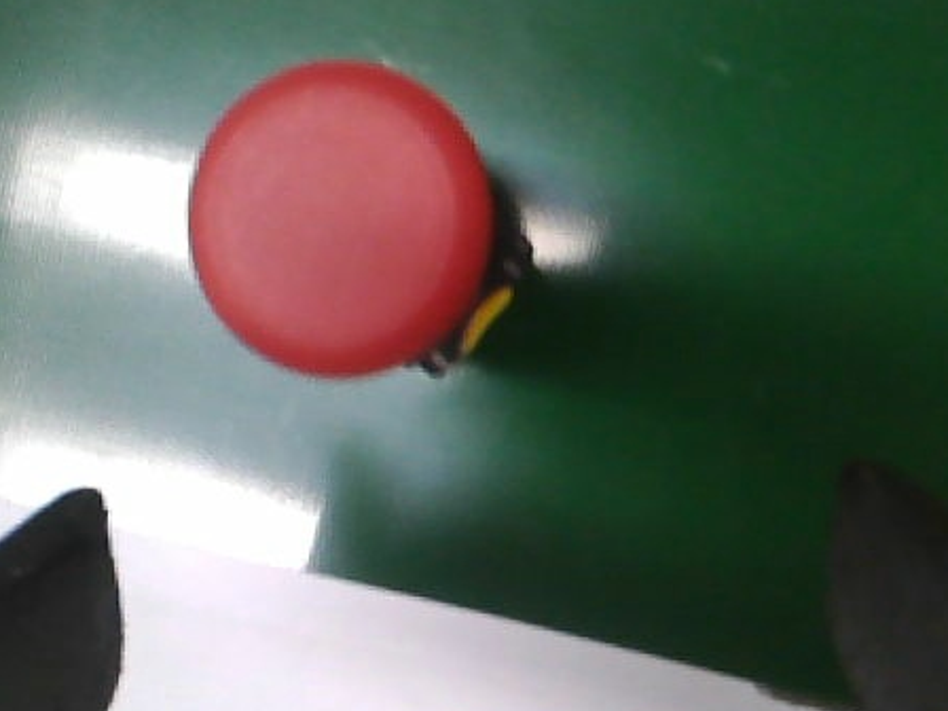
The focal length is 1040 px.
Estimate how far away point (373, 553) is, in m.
0.20
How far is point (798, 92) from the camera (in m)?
0.20
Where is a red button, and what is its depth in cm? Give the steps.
Position in the image: (339, 216)
Opposite edges: (341, 62), (341, 375)
Apparent size = 375 - 62 = 313 px
Real size: about 3.3 cm
Distance from the camera = focal length * real size / apparent size = 1040 * 3.3 / 313 = 11.0 cm
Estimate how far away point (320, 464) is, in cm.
20.1
